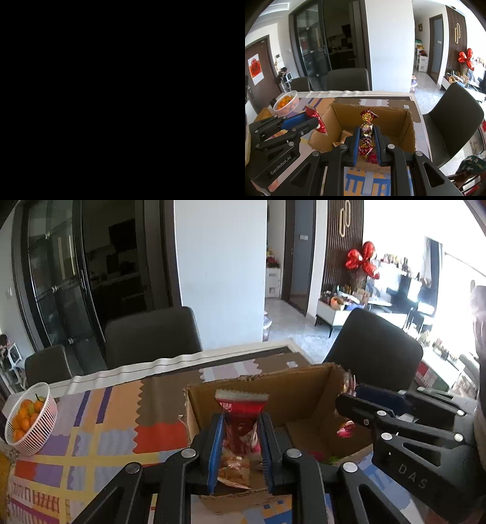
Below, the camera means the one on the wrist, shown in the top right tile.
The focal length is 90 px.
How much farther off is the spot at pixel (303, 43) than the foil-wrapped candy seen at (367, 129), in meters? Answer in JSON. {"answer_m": 1.10}
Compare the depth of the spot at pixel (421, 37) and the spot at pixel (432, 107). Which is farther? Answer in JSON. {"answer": "spot at pixel (421, 37)"}
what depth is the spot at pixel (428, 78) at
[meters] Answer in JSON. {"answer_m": 2.43}
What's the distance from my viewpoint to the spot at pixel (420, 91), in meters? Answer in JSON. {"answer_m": 1.90}
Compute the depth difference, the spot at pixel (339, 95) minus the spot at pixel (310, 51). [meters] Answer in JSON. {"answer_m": -0.71}
